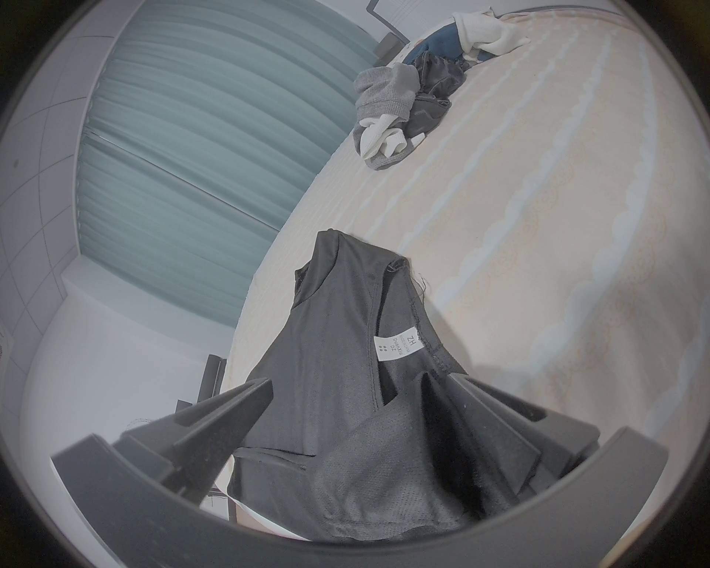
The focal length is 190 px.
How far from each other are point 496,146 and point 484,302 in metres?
0.163

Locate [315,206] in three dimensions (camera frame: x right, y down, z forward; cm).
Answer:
(-13.7, -27.1, 64.0)

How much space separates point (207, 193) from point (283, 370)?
1719mm

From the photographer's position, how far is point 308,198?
867mm

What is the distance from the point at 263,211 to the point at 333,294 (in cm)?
158.3

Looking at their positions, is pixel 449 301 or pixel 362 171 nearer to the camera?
pixel 449 301

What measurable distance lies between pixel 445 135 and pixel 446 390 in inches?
12.00

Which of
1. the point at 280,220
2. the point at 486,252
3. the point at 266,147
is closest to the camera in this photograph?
the point at 486,252

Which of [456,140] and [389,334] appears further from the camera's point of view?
[456,140]

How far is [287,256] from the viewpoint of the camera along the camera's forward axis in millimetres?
636

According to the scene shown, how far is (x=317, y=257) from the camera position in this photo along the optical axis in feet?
1.080

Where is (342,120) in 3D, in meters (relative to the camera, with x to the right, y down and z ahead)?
(-0.089, -1.219, 1.168)

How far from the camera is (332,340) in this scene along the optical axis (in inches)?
8.62

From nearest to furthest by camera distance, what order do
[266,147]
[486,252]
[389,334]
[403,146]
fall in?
[486,252], [389,334], [403,146], [266,147]

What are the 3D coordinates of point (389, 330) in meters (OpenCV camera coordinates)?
(0.030, 0.040, 0.158)

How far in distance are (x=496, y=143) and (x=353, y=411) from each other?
293 mm

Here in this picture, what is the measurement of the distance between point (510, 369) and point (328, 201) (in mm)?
542

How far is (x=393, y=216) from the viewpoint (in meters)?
0.234

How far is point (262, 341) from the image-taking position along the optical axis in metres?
0.471

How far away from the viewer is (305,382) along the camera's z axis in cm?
22.9

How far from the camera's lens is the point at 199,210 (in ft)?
4.352

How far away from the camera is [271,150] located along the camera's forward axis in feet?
3.945

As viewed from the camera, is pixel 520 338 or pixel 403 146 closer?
pixel 520 338
